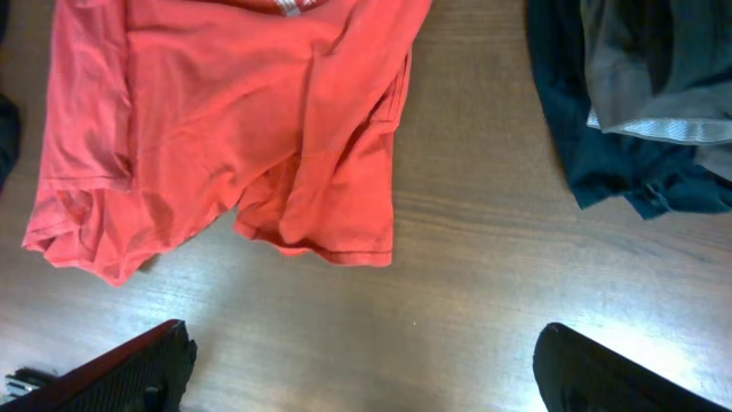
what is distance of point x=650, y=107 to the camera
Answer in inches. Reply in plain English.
The camera sees point x=650, y=107 at a depth of 8.6in.
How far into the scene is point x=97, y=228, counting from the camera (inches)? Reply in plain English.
From the viewpoint of this photo, point x=97, y=228 is 18.9in away.
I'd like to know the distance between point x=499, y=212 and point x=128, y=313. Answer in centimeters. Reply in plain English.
Point x=499, y=212 and point x=128, y=313 sit about 50.5cm from each other.
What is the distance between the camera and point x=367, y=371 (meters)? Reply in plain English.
The distance between the lens and point x=367, y=371 is 0.422m.
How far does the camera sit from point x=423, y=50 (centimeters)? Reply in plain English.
The estimated depth of point x=423, y=50 from the camera is 35.1cm.
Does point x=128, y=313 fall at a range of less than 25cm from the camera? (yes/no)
no
